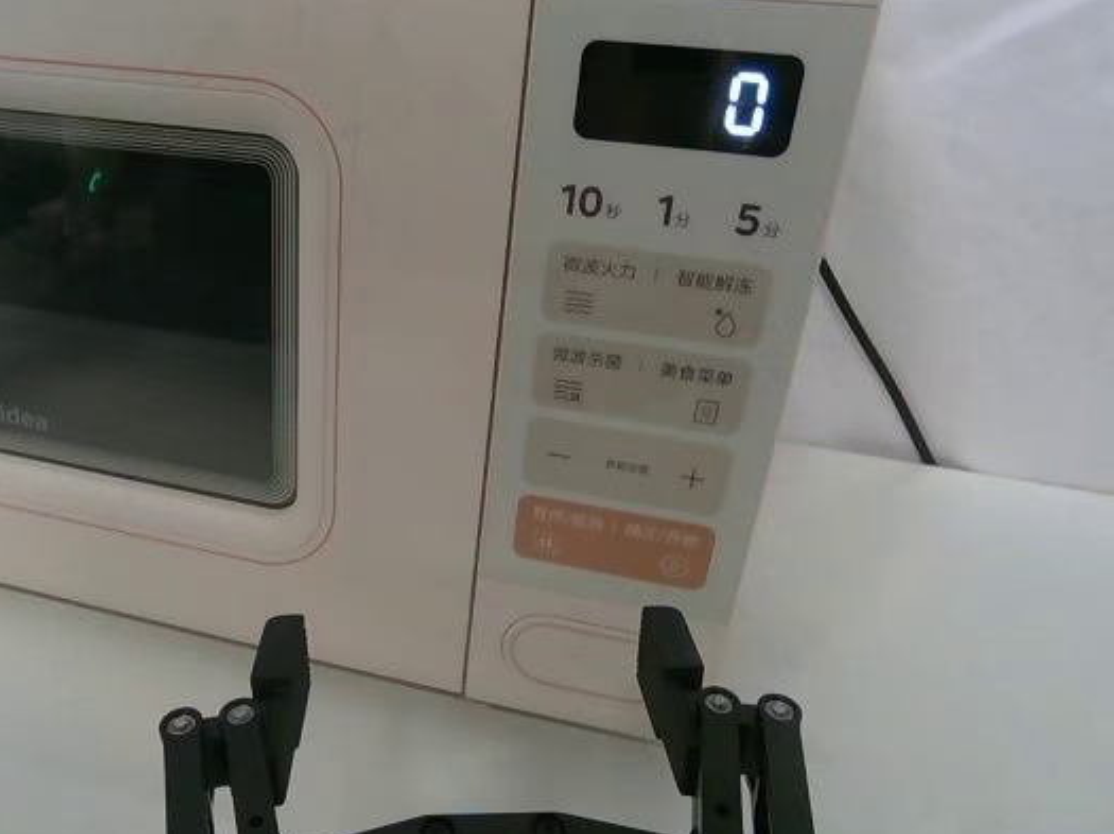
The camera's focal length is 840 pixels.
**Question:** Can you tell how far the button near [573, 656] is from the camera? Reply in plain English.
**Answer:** The button near [573, 656] lies at roughly 27.7 cm from the camera.

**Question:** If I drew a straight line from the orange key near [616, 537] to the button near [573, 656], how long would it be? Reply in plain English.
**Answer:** The real-world distance between the orange key near [616, 537] and the button near [573, 656] is approximately 4.9 cm.

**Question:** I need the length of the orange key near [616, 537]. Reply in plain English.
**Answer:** Based on the photo, the length of the orange key near [616, 537] is estimated at 5.9 cm.

